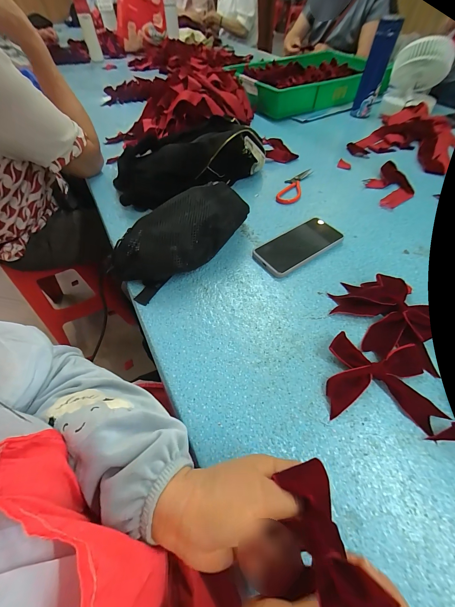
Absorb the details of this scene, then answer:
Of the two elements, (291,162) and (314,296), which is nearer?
(314,296)

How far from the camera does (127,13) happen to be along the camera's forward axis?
47.26 inches

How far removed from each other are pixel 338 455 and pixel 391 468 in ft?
0.17

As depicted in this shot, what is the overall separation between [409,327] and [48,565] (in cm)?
42.1

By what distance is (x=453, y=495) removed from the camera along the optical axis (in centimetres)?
24.5

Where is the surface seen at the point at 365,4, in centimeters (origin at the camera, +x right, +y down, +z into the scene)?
(56.9, -123.4, 102.7)

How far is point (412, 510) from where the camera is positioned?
0.785ft

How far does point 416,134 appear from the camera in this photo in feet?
2.21

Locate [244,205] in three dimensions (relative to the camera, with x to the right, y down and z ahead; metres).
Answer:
(0.031, -0.178, 0.454)

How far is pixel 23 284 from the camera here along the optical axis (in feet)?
2.73

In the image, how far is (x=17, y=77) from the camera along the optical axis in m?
0.41

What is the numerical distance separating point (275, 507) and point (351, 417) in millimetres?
161

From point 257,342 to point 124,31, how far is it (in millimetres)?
1894

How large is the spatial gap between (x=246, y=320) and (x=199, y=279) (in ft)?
0.36

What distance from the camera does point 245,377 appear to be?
32.1cm

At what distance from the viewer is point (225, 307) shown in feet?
1.27

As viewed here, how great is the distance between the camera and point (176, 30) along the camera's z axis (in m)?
1.29

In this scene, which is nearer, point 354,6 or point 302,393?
point 302,393

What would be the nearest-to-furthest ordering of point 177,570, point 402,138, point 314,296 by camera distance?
point 177,570
point 314,296
point 402,138

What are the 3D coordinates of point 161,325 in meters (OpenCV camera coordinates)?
(-0.099, 0.033, 0.370)

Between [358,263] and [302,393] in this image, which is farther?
[358,263]

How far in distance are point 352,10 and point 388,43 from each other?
0.71 meters

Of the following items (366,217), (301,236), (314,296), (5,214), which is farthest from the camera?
(5,214)
